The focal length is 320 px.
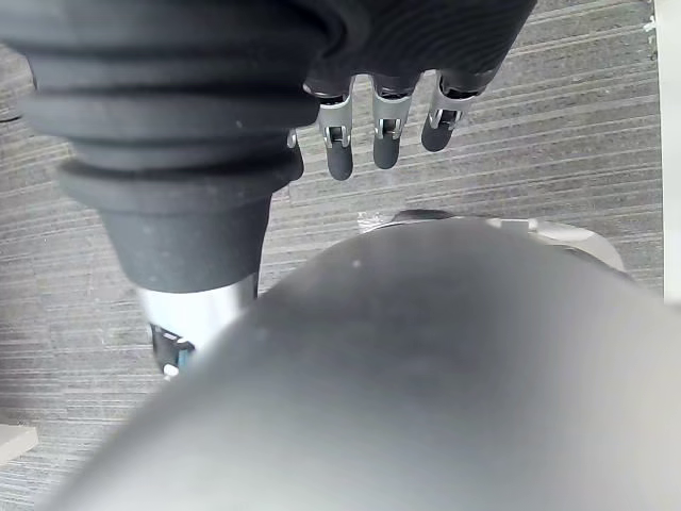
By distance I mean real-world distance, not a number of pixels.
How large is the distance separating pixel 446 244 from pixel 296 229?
544 millimetres

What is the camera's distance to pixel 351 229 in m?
0.603

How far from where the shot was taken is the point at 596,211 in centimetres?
49.8

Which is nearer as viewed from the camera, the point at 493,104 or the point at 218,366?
the point at 218,366

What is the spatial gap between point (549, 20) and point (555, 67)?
0.069 meters

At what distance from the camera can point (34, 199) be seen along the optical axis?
82.0cm

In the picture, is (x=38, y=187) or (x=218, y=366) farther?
(x=38, y=187)

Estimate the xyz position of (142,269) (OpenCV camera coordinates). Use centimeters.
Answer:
(-3.7, 0.0, 6.3)

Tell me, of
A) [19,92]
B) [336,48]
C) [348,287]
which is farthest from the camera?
[19,92]

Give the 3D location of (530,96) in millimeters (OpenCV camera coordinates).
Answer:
(305, -265, 496)

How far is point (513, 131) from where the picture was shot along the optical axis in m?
0.509

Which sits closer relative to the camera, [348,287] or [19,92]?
[348,287]

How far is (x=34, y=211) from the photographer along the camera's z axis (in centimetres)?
82.4

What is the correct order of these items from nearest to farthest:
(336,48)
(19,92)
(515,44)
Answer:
(336,48) → (515,44) → (19,92)

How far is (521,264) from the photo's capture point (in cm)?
9.5

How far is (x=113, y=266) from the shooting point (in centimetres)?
77.7

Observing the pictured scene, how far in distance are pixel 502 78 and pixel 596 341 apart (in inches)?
22.27

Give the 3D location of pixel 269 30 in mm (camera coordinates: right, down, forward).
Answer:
(-10, -36, 49)

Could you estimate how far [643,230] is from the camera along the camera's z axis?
0.485 m

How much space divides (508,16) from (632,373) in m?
0.091

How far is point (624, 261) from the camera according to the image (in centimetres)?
50.0

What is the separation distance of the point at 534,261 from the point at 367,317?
0.058 metres

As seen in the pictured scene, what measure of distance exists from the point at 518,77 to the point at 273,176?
59.6 centimetres
